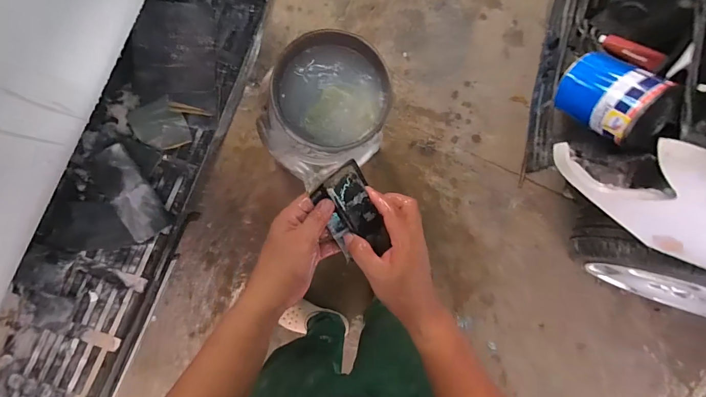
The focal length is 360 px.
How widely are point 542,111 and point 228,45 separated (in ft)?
2.86

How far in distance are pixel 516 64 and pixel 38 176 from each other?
1523 millimetres

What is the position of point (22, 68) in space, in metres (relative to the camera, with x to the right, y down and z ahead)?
(-0.325, -0.127, 0.356)

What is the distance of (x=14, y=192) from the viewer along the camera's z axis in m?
0.42

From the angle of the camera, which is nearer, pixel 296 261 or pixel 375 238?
pixel 296 261

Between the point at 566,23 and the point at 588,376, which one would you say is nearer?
the point at 566,23

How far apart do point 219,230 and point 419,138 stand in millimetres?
823

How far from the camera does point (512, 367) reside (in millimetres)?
1431

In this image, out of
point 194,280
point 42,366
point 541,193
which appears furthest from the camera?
point 541,193

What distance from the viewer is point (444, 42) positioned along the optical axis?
1417mm

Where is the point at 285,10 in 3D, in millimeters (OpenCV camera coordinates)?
(-249, -695, 1344)

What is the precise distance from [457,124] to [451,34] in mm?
349

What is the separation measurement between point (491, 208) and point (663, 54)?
71.6 centimetres

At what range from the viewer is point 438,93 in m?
1.45

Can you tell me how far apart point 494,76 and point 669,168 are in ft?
2.82

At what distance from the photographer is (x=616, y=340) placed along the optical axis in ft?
4.70

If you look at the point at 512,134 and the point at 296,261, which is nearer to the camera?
the point at 296,261

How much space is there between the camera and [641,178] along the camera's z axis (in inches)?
36.28

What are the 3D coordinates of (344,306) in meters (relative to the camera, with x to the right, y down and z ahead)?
(-0.034, 0.432, 1.449)

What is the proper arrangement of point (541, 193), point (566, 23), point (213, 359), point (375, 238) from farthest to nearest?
point (541, 193) → point (566, 23) → point (375, 238) → point (213, 359)

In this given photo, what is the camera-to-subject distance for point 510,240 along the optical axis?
1426 millimetres

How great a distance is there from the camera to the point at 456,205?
1393mm

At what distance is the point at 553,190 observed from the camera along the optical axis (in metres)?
1.40
